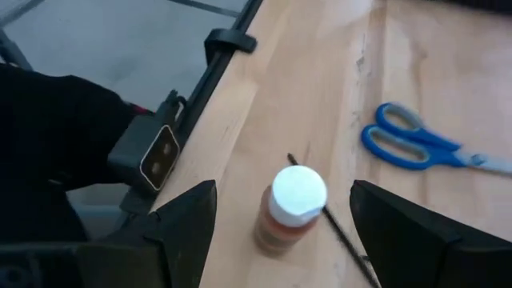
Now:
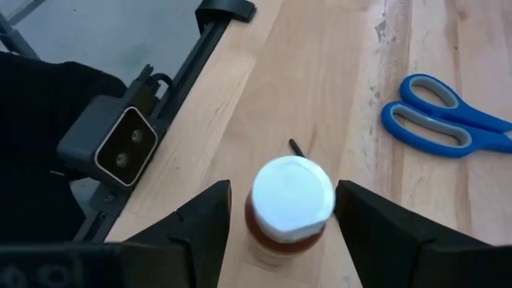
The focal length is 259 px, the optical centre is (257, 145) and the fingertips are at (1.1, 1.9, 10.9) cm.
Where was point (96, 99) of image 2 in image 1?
[136, 119]
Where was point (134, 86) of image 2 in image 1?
[164, 107]
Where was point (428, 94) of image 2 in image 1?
[397, 119]
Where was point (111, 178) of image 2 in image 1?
[148, 182]
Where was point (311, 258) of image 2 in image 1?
[307, 246]
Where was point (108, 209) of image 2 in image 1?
[137, 210]
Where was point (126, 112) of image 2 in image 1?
[162, 129]
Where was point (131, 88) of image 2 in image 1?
[161, 109]
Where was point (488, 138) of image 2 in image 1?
[442, 155]
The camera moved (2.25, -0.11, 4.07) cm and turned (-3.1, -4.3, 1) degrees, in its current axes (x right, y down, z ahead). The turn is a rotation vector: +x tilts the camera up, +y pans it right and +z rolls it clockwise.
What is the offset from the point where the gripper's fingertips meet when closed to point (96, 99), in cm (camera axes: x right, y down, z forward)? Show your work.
Same point in image 1: (136, 119)
Lens distortion: small
Corrected for the turn = (136, 119) rotated by (3.1, 4.3, -1) degrees = (158, 108)
Disparity in x = 158 − 96 = 62 px
Pixels from centre = 158 − 257 = -99 px
Depth = (focal length × move right − pixels from centre × move ahead) / disparity = (259 × 2.25 − (-99) × 4.07) / 62 = (582.75 − (-402.93)) / 62 = 985.68 / 62 = 15.9 cm
Right of the camera = (x − centre x) × depth / focal length = (96 − 257) × 15.9 / 259 = -9.9 cm
Down from the camera = (y − centre y) × depth / focal length = (99 − 145) × 15.9 / 259 = -2.8 cm
Offset = (right, down, depth) − fingertips = (-9.9, -2.8, 15.9) − (1.1, 1.9, 10.9) = (-11.0, -4.7, 5.0) cm
If I closed now, would that point be between the fingertips? no
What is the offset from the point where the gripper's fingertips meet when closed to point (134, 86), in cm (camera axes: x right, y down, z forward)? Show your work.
Same point in image 1: (164, 107)
Lens distortion: small
Corrected for the turn = (164, 107) rotated by (3.1, 4.3, -1) degrees = (184, 95)
Disparity in x = 184 − 134 = 50 px
Pixels from centre = 184 − 257 = -73 px
Depth = (focal length × move right − pixels from centre × move ahead) / disparity = (259 × 2.25 − (-73) × 4.07) / 50 = (582.75 − (-297.11)) / 50 = 879.86 / 50 = 17.6 cm
Right of the camera = (x − centre x) × depth / focal length = (134 − 257) × 17.6 / 259 = -8.4 cm
Down from the camera = (y − centre y) × depth / focal length = (86 − 145) × 17.6 / 259 = -4.0 cm
Offset = (right, down, depth) − fingertips = (-8.4, -4.0, 17.6) − (1.1, 1.9, 10.9) = (-9.5, -5.9, 6.7) cm
If I closed now, would that point be between the fingertips? no
